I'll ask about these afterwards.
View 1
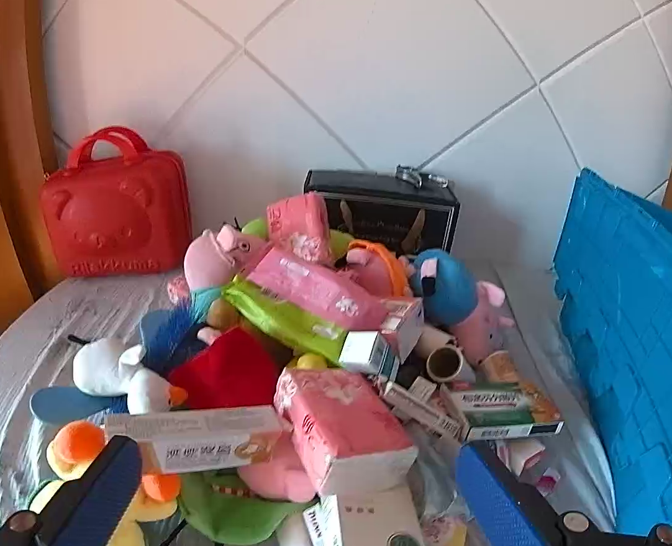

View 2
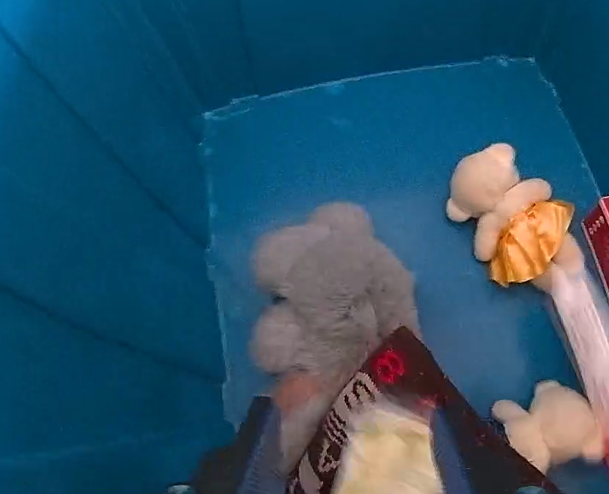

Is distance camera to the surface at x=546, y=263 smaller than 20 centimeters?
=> no
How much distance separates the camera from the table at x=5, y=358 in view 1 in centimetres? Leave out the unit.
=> 46.3
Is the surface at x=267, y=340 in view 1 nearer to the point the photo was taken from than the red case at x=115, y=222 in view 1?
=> yes
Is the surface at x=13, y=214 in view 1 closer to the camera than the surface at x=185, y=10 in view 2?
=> no
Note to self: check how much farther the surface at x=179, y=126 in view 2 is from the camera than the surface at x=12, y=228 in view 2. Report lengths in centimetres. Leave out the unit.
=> 18.6
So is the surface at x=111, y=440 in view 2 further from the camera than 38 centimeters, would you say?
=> no
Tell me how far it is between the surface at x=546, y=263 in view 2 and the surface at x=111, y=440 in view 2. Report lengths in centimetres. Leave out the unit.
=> 27.0
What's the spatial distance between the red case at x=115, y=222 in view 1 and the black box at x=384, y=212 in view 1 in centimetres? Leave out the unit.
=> 48.2
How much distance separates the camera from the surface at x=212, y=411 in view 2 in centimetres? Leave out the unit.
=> 26.5
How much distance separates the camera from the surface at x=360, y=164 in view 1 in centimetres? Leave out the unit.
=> 75.6
